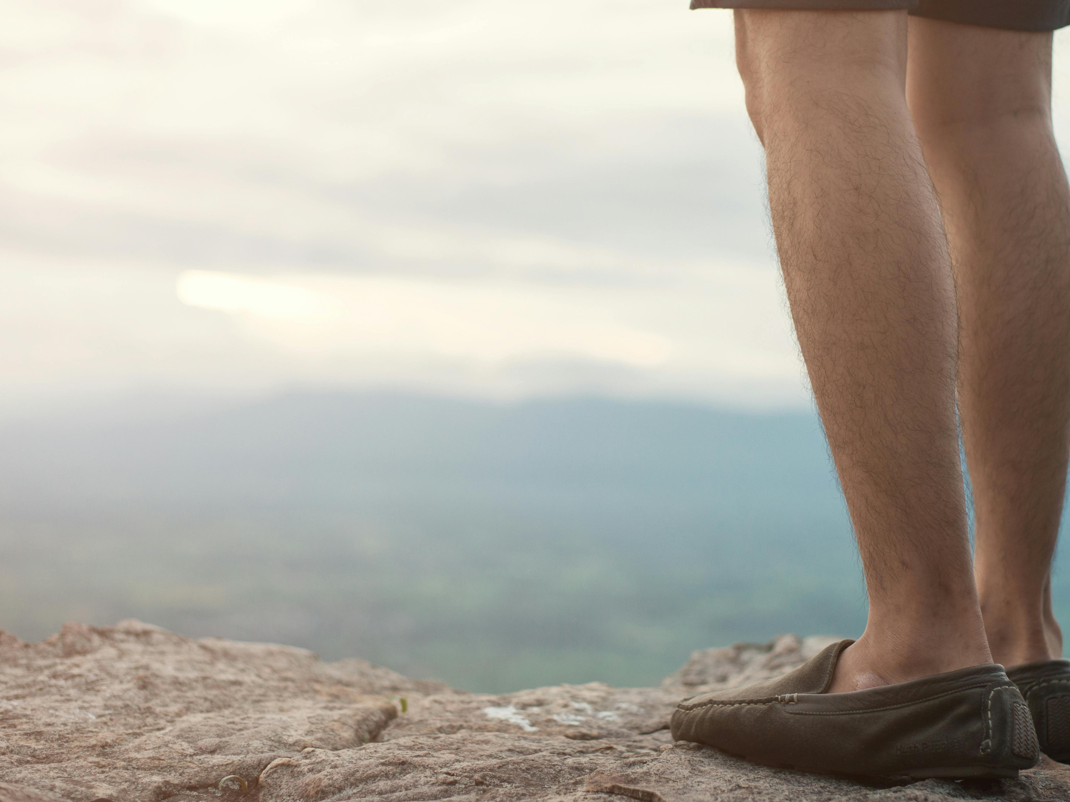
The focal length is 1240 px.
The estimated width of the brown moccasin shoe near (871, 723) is 3.7 inches.
